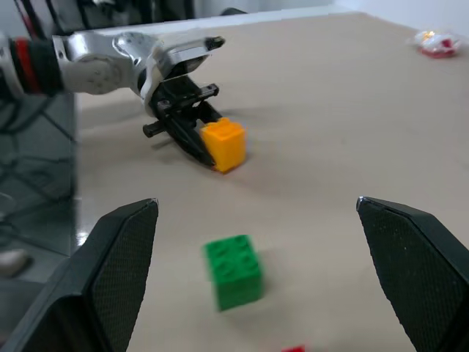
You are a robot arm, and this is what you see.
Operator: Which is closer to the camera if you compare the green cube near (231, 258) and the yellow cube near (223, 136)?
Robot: The green cube.
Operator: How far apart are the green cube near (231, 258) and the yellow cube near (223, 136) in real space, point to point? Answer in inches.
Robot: 5.1 inches.
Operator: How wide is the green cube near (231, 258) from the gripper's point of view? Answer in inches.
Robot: 1.2 inches.
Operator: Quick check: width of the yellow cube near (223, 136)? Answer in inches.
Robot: 1.5 inches.
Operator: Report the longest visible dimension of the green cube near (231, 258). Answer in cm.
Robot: 4.3 centimeters.
